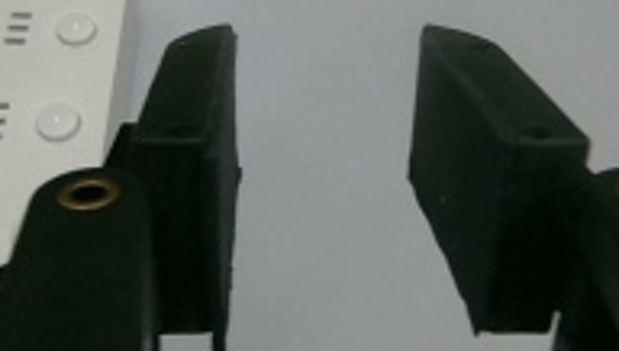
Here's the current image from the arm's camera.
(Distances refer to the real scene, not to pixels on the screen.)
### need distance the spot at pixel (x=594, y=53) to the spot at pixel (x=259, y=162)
approx. 16.6 centimetres

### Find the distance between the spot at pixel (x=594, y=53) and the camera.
approx. 32.3 centimetres

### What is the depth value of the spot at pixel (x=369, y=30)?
approx. 31.6 centimetres

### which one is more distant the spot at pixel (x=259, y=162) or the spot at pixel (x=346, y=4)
the spot at pixel (x=346, y=4)

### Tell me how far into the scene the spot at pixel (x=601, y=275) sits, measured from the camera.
approx. 7.4 centimetres

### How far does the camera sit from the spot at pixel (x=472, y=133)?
approx. 8.9 centimetres

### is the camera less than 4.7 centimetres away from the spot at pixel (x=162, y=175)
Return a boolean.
false

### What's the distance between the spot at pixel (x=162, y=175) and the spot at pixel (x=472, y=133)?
approx. 3.9 centimetres

